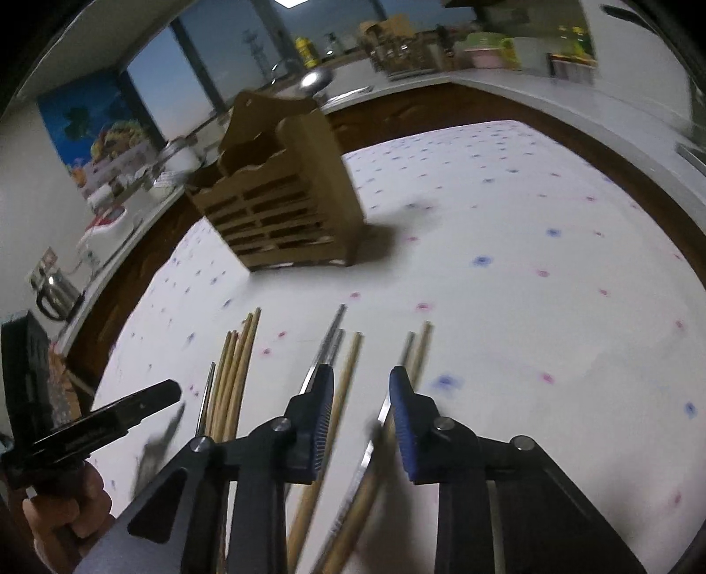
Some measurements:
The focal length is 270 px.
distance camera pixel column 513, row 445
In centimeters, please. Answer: around 7 centimeters
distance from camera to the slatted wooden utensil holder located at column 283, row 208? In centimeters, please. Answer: around 21 centimeters
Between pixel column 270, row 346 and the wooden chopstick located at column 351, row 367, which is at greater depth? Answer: pixel column 270, row 346
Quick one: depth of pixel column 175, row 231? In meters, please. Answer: around 1.11 meters
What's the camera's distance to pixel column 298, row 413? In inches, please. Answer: around 3 inches
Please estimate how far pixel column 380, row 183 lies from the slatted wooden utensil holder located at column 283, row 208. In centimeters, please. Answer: around 17 centimeters
